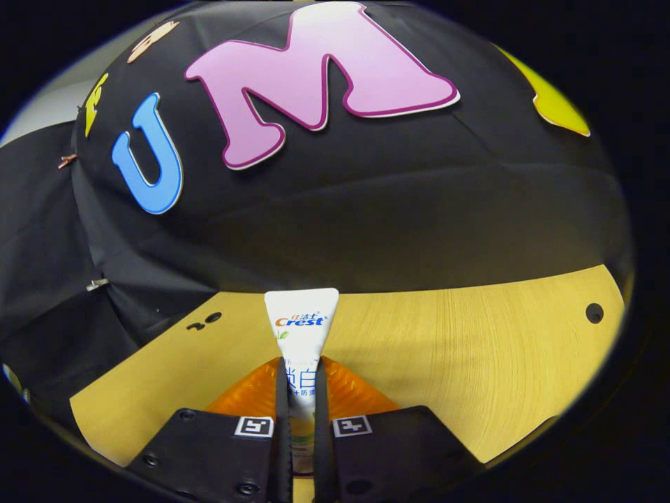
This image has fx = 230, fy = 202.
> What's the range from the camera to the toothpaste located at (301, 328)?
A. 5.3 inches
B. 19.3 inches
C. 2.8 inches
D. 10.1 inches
A
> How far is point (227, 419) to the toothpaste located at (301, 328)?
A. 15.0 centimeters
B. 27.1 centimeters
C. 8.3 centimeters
C
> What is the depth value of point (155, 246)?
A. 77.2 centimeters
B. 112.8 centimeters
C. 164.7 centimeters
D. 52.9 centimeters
D
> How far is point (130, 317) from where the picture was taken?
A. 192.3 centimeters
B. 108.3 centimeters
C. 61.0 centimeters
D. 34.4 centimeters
C
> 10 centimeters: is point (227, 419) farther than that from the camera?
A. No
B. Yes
A
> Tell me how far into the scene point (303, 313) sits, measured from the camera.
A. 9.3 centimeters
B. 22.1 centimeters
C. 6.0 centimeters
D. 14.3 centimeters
D
